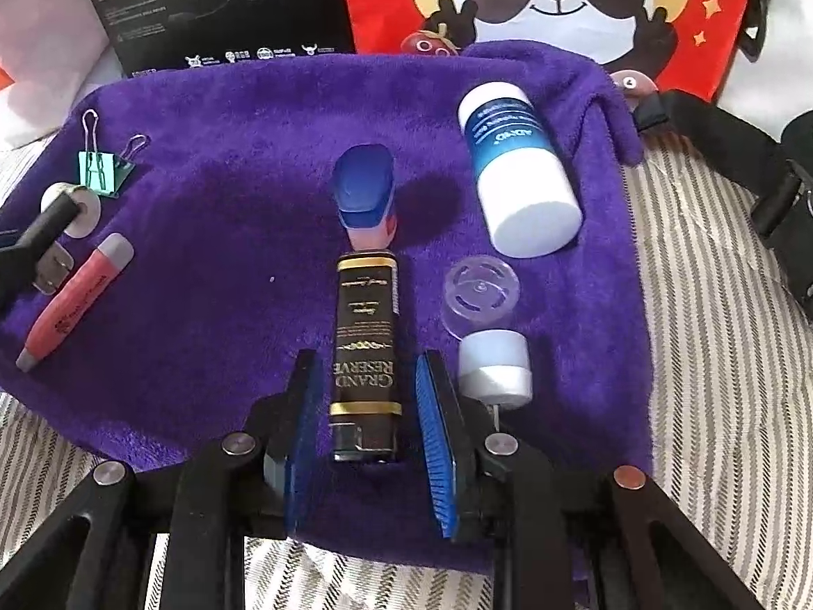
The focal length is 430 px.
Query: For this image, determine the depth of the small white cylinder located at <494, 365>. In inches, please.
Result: 4.7 in.
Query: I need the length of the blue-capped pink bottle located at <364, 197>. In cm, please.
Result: 4.1 cm.
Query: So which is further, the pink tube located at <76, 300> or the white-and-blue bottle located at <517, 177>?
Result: The pink tube.
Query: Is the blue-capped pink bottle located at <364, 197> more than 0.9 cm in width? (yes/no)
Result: Yes.
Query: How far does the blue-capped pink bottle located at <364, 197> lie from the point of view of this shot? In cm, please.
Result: 15.0 cm.
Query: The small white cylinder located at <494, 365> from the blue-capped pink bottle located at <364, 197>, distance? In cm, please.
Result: 7.2 cm.
